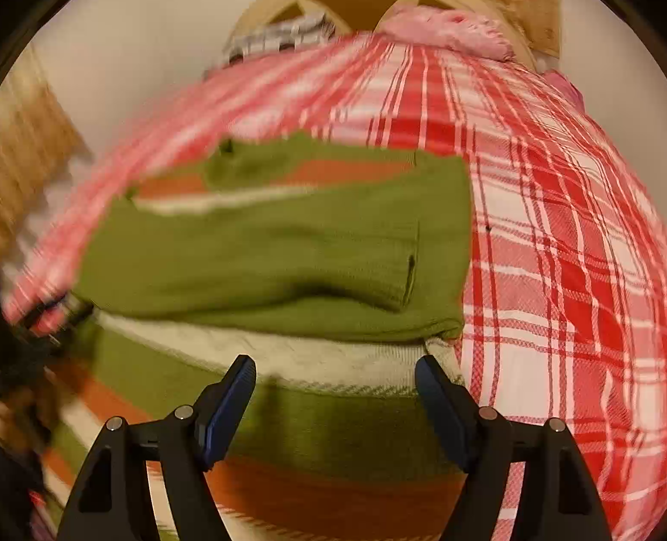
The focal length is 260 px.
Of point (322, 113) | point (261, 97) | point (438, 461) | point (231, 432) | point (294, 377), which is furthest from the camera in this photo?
point (261, 97)

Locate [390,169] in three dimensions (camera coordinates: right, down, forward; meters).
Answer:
(0.046, -0.084, 0.202)

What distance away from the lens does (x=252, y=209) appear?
7.87 inches

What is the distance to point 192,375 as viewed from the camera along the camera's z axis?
0.452 feet

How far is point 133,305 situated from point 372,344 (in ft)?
0.635

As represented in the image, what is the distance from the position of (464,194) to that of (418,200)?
37 mm

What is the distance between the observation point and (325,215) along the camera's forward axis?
0.180 m

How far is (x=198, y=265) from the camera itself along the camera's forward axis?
0.180 m

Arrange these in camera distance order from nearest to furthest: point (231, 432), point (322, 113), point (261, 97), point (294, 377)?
point (231, 432) → point (294, 377) → point (322, 113) → point (261, 97)

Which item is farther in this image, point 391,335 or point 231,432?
point 391,335

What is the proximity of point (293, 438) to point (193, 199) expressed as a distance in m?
0.233

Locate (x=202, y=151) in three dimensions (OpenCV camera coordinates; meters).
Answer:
(-0.173, -0.162, 0.296)

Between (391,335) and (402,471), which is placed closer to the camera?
(402,471)

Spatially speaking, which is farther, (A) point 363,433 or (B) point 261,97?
(B) point 261,97

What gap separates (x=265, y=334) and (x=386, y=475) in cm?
10.2

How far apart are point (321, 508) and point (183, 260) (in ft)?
0.641

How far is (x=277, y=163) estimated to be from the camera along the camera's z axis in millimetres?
233

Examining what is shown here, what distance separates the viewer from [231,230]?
19.2 cm

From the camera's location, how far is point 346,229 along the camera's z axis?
0.169 meters

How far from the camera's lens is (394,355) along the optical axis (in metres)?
0.128

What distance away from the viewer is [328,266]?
15.1 cm

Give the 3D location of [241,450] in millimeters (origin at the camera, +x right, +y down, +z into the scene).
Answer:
(-50, 94, 110)

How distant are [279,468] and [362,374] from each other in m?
0.066
